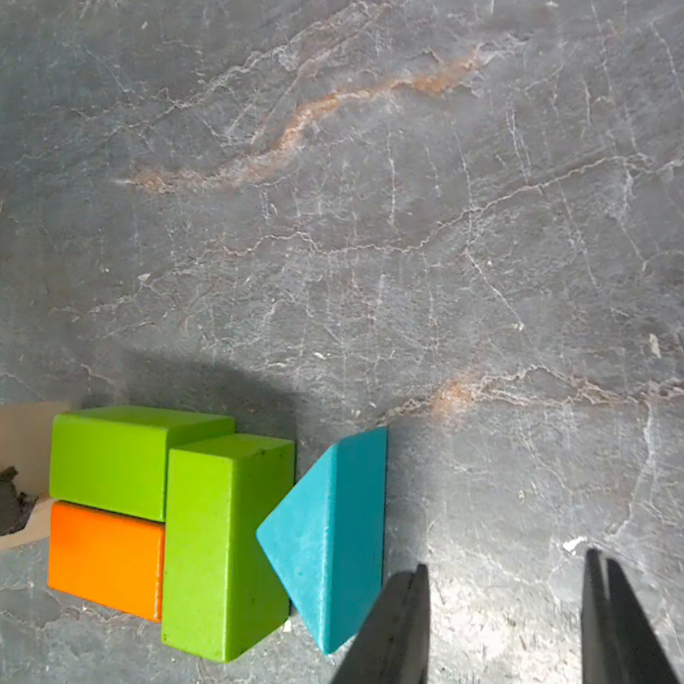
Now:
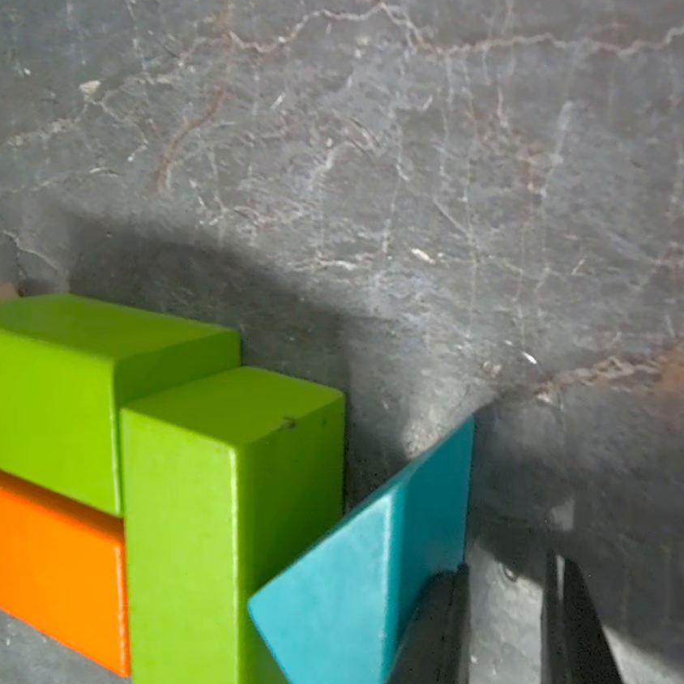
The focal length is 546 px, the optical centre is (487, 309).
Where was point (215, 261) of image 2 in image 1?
[209, 370]
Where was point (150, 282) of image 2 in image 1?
[170, 386]
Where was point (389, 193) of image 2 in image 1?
[303, 324]
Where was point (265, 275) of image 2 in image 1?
[237, 375]
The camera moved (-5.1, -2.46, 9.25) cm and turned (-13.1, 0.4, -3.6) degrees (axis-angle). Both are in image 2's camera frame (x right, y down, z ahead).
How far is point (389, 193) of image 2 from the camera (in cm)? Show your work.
In image 1: (303, 324)
Lens distortion: small, but non-square pixels can throw off triangulation
Depth ≈ 11.0 cm
